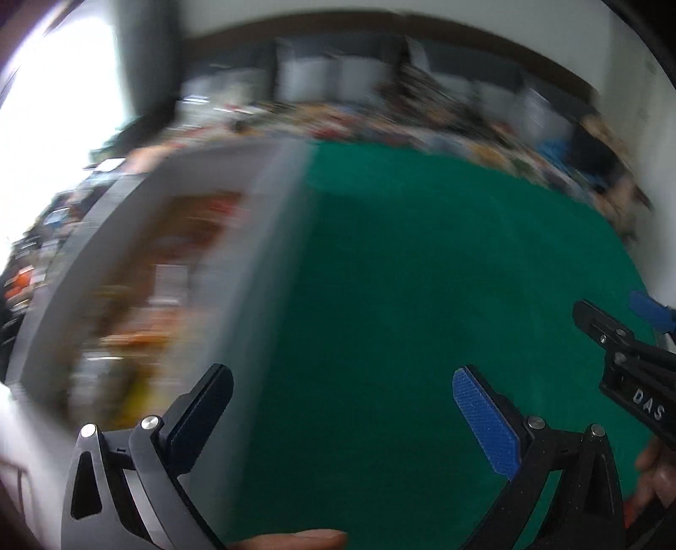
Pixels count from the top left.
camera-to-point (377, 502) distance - 6 in.
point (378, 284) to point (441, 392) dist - 5 in.
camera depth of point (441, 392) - 9 in.
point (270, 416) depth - 8 in.
